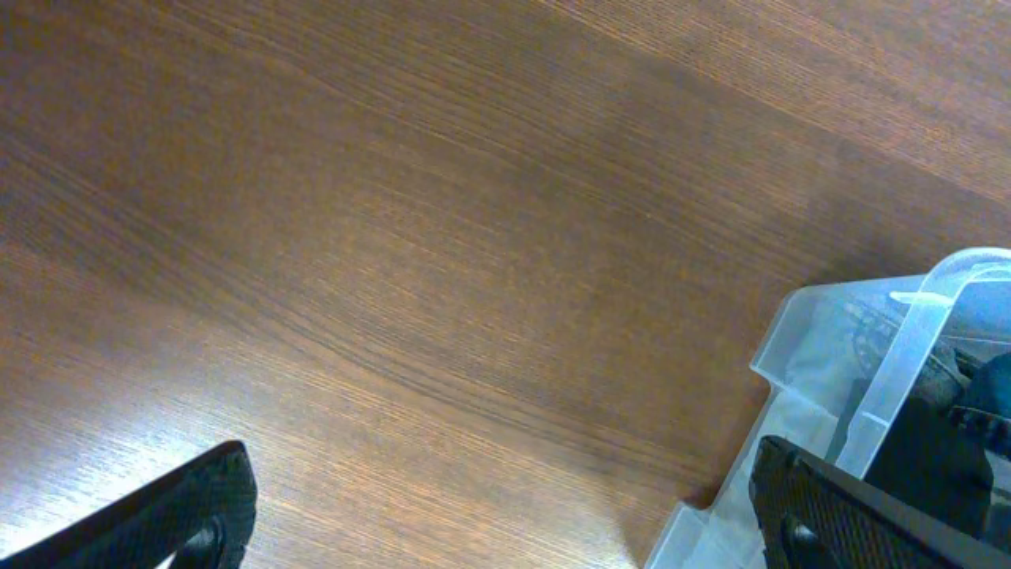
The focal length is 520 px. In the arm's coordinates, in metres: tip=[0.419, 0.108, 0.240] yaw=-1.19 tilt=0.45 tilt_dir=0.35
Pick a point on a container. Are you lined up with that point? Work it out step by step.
Container: at (858, 332)
Spot straight below the gripper: (498, 332)
Error right in the picture ≈ 0.194 m
Error up in the picture ≈ 0.009 m
Picture right, in the arm's axes = (cos(yaw), sin(yaw)) = (cos(-1.19), sin(-1.19)) = (0.372, -0.928)
Picture up, in the arm's axes = (-sin(yaw), cos(yaw)) = (0.928, 0.372)
Move = error right × picture right + error up × picture up = 0.194 × (0.372, -0.928) + 0.009 × (0.928, 0.372) = (0.081, -0.177) m
New position = tip + move = (0.419, 0.108) + (0.081, -0.177) = (0.500, -0.069) m
Distance to move = √(0.081² + (-0.177)²) = 0.195 m
Lined up (within 0.02 m)? 0.195 ≥ 0.02, so no
